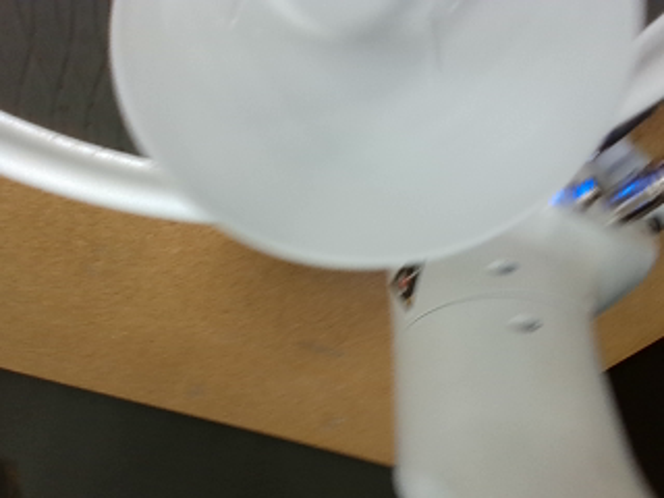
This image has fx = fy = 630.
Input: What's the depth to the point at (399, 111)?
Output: approx. 140 mm
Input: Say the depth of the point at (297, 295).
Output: approx. 557 mm
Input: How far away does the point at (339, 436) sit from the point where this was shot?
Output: approx. 773 mm
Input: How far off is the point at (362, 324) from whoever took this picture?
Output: approx. 590 mm
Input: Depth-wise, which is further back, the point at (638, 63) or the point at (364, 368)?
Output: the point at (364, 368)
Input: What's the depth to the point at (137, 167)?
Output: approx. 202 mm
